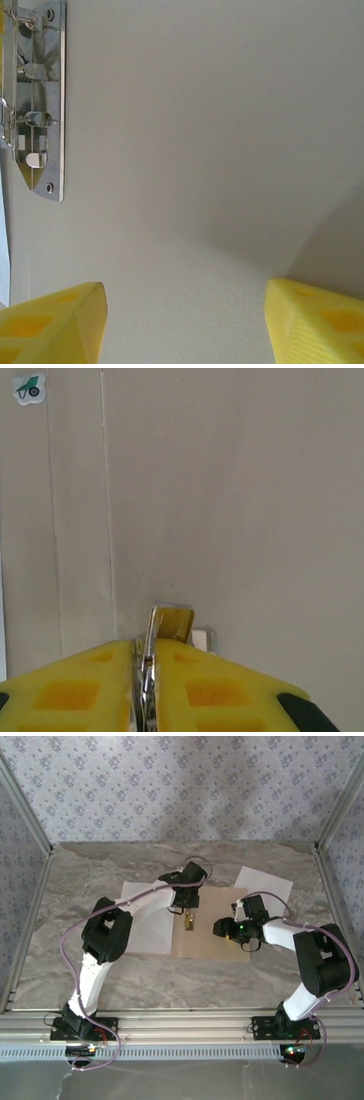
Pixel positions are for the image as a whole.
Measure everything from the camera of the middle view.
claw tip to the shiny metal clip at (172, 620) distance (inches) = 1.4
